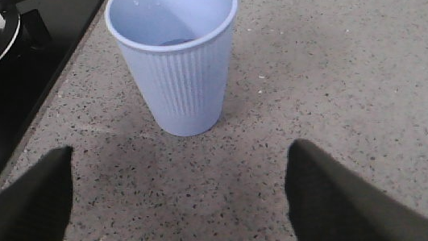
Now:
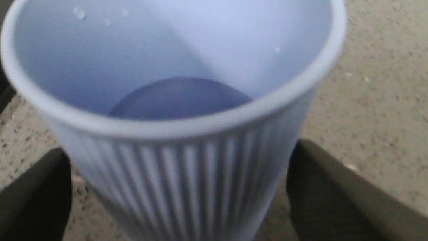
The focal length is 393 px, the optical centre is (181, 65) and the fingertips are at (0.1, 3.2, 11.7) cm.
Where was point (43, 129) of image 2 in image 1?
[95, 65]
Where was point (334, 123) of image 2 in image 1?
[258, 56]
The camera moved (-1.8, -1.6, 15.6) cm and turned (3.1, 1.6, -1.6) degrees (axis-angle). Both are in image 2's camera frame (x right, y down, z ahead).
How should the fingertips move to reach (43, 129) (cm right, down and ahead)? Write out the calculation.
In image 1: (95, 65)
Lens distortion: small
With the camera's turn undone = (95, 65) rotated by (-3.1, -1.6, 1.6) degrees = (83, 84)
Disparity in y = 84 − 129 = -45 px
Pixels from centre = 84 − 65 = 19 px
Depth = (focal length × move down − pixels from centre × move ahead) / disparity = (393 × (-1.6) − 19 × 15.6) / (-45) = (-628.8 − 296.4) / (-45) = -925.2 / (-45) = 20.6 cm
Right of the camera = (x − centre x) × depth / focal length = (43 − 181) × 20.6 / 393 = -7.2 cm
Down from the camera = (y − centre y) × depth / focal length = (129 − 65) × 20.6 / 393 = 3.4 cm
Offset = (right, down, depth) − fingertips = (-7.2, 3.4, 20.6) − (0.1, 3.2, 11.7) = (-7.3, 0.2, 8.9) cm
Would closing now pinch that exact spot? no
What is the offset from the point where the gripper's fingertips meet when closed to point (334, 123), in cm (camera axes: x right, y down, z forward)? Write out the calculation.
In image 1: (258, 56)
Lens distortion: small
With the camera's turn undone = (258, 56) rotated by (-3.1, -1.6, 1.6) degrees = (247, 79)
Disparity in x = 247 − 334 = -87 px
Pixels from centre = 247 − 181 = 66 px
Depth = (focal length × move right − pixels from centre × move ahead) / disparity = (393 × (-1.8) − 66 × 15.6) / (-87) = (-707.4 − 1029.6) / (-87) = -1737 / (-87) = 20.0 cm
Right of the camera = (x − centre x) × depth / focal length = (334 − 181) × 20.0 / 393 = 7.8 cm
Down from the camera = (y − centre y) × depth / focal length = (123 − 65) × 20.0 / 393 = 3.0 cm
Offset = (right, down, depth) − fingertips = (7.8, 3.0, 20.0) − (0.1, 3.2, 11.7) = (7.7, -0.2, 8.3) cm
Would closing now pinch that exact spot? no
